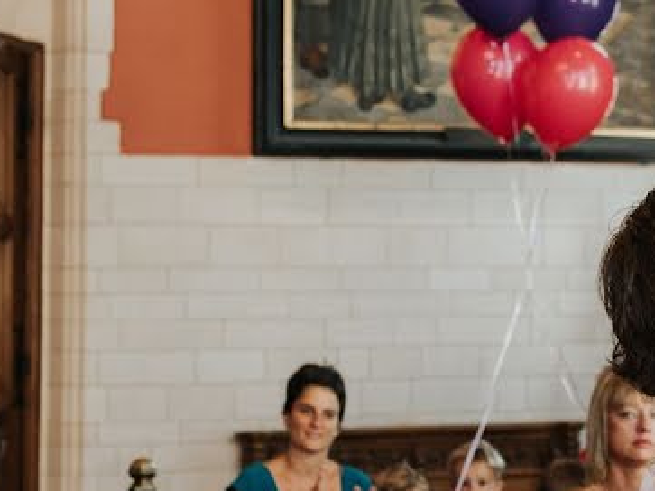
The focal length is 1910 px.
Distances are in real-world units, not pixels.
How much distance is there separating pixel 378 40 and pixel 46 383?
2.35 metres

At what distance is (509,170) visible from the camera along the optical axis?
9730mm

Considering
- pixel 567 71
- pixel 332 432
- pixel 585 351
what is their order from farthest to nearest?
pixel 585 351 > pixel 567 71 > pixel 332 432

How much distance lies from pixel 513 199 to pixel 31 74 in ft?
8.20

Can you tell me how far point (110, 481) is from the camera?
29.6 ft

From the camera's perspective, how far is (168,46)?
9.25 metres

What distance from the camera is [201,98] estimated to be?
929 cm

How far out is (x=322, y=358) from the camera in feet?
30.7

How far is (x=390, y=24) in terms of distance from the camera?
9531 mm

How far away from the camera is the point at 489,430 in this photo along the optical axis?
951 cm

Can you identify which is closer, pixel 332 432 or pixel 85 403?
pixel 332 432

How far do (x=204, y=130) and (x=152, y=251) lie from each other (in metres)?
0.65

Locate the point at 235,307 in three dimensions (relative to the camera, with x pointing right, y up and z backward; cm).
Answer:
(-45, -30, -926)

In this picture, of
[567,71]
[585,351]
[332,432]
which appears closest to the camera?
[332,432]

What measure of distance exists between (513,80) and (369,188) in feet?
4.25

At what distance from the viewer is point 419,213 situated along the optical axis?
31.4 ft

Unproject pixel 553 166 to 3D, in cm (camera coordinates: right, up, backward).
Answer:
(115, 40, -977)

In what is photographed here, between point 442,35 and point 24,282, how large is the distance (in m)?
2.42

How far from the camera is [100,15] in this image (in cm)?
911

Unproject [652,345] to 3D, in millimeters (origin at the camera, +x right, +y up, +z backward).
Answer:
(369, -114, -2168)

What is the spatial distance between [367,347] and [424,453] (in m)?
0.60

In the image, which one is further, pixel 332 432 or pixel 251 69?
pixel 251 69
